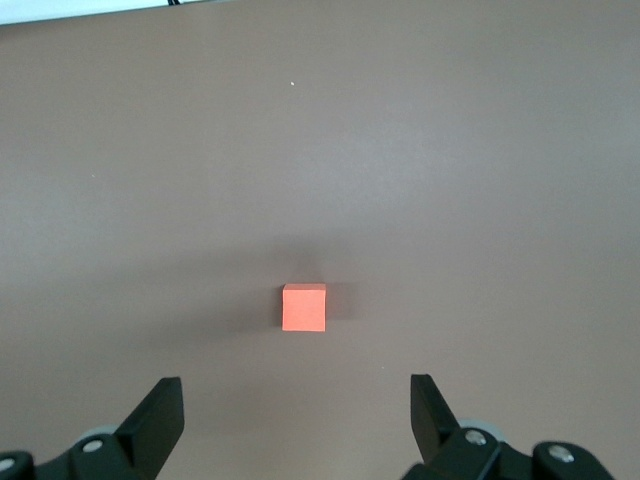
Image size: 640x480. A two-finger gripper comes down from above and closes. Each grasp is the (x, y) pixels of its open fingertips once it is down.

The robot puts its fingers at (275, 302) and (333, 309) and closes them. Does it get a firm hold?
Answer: Yes

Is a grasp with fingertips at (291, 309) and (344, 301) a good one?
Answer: No

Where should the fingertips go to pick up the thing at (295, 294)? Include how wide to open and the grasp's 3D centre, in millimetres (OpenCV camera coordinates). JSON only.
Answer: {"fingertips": [[278, 304], [330, 305]], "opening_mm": 79, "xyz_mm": [-27, 96, 586]}

